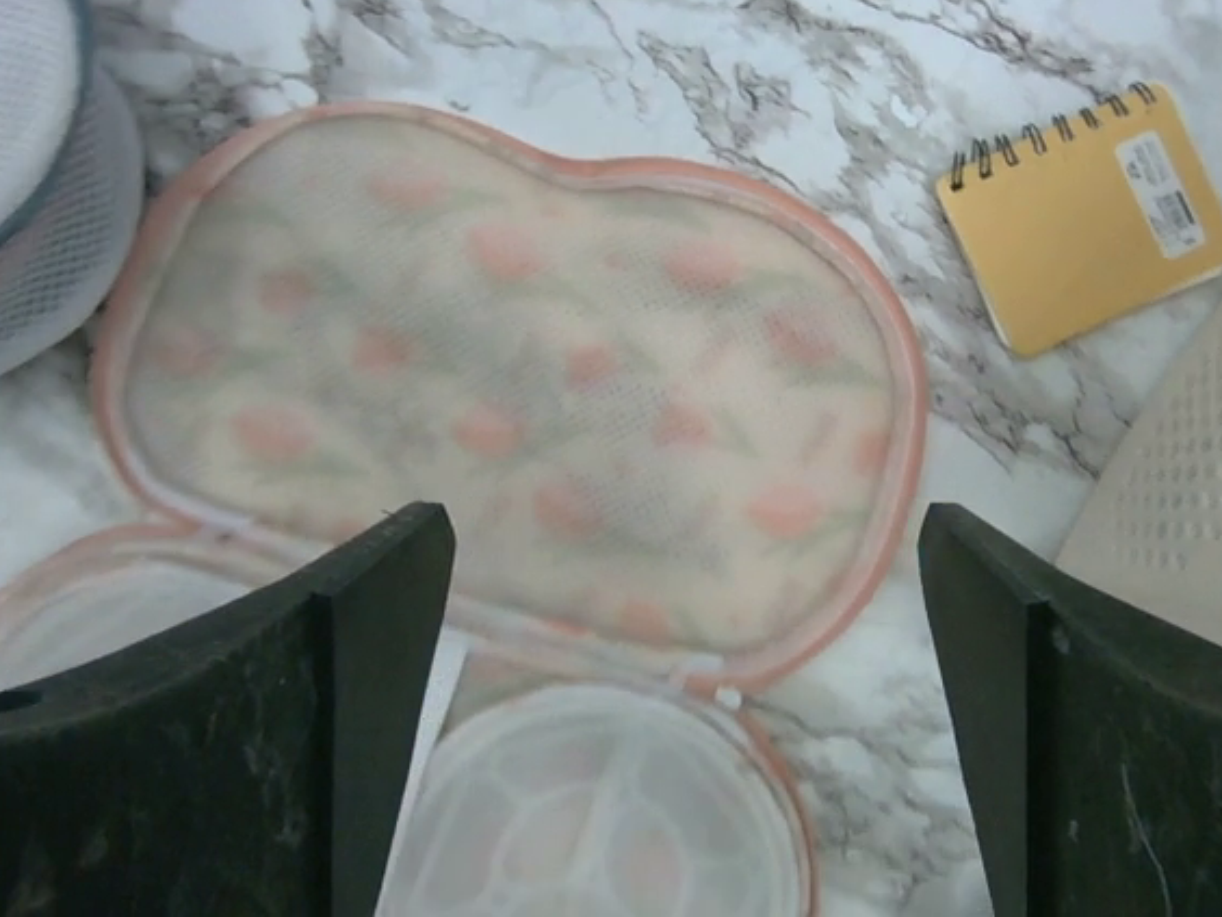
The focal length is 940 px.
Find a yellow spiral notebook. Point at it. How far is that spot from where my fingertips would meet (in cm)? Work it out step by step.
Where the fingertips would meet: pixel (681, 519), depth ≈ 14.9 cm
Yellow spiral notebook: pixel (1088, 213), depth ≈ 37.5 cm
Forward = object depth - fingertip depth = 37.5 - 14.9 = 22.6 cm
Right of the fingertips ≈ 15.3 cm
Down from the fingertips ≈ -9.4 cm
Distance = √(forward² + right² + down²) = √(22.6² + 15.3² + (-9.4)²) = 28.9 cm
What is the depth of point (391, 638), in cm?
12.0
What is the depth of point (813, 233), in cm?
37.3
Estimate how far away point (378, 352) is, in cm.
36.4
